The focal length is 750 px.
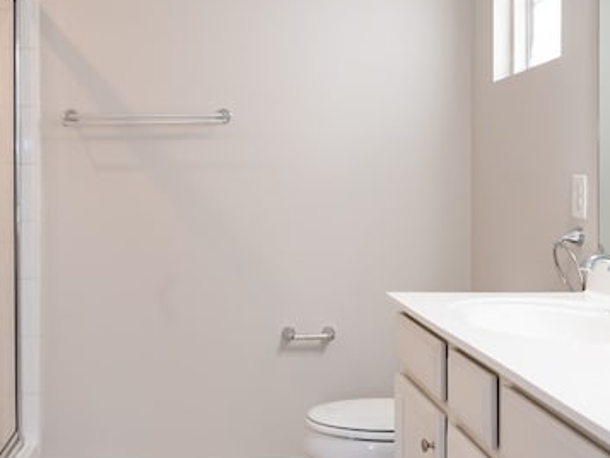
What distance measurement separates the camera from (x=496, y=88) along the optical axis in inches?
104

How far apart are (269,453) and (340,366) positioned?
1.43ft

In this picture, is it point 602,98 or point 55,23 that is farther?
point 55,23

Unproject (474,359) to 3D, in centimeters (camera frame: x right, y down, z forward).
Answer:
(31, 24, 140)

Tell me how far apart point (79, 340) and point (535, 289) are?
5.41 feet

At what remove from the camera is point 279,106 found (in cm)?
284

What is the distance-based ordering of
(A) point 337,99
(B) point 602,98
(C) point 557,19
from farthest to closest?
(A) point 337,99 → (C) point 557,19 → (B) point 602,98

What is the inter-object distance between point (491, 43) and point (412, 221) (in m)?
0.71

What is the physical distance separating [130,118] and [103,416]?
1140mm

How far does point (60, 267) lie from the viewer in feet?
9.14

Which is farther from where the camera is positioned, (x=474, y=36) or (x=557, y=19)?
(x=474, y=36)

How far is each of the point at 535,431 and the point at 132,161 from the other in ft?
6.64

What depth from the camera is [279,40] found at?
112 inches

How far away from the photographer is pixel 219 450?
287 centimetres

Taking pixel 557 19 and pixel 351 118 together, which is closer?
pixel 557 19

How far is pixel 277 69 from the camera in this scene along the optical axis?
2.84 meters

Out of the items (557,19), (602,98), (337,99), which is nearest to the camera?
(602,98)

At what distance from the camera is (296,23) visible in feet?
9.33

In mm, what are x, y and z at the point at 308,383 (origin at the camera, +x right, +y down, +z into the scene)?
(11, 597, 2892)

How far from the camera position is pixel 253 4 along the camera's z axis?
2.83m

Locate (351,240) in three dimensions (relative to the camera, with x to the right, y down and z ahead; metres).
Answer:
(0.17, 0.04, 2.89)

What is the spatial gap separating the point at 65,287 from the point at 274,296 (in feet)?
2.62

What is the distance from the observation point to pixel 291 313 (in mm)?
2878
